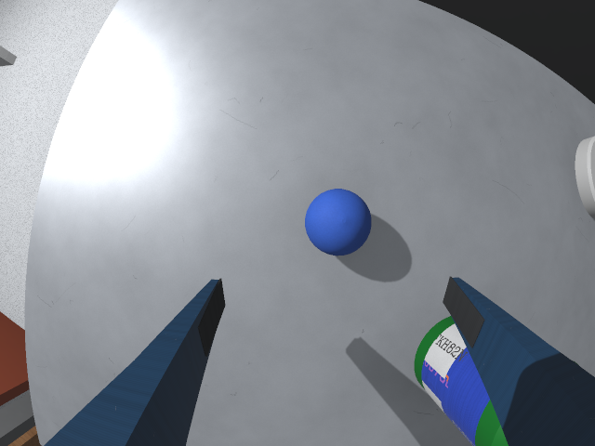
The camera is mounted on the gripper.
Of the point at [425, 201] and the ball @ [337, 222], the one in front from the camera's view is the ball @ [337, 222].
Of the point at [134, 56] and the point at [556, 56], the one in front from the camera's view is the point at [134, 56].
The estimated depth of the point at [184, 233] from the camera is 19.2 centimeters.
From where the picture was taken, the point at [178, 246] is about 19.2 centimeters away.
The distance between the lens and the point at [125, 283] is 19.0 centimeters.
